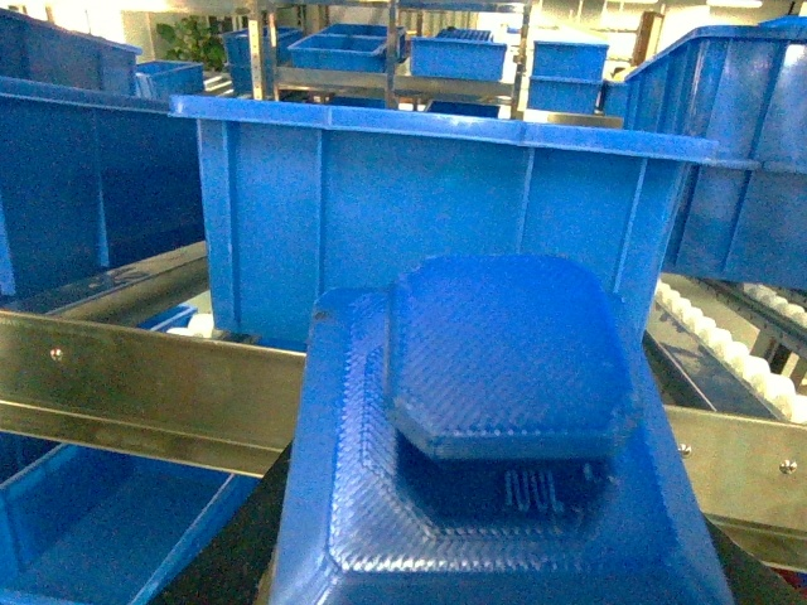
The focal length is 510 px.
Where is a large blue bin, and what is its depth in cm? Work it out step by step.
Pixel: (312, 213)
Endpoints: (205, 216), (663, 248)
Apparent span = sqrt((663 - 205)^2 + (248 - 216)^2) = 459 px
Actual span: about 30.8 cm
Depth = focal length * actual span / apparent span = 510 * 30.8 / 459 = 34.2 cm
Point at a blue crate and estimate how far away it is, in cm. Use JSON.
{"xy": [40, 51], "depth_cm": 87.0}
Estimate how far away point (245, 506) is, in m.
0.073
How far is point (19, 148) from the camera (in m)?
0.379
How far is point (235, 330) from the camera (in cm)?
37.7
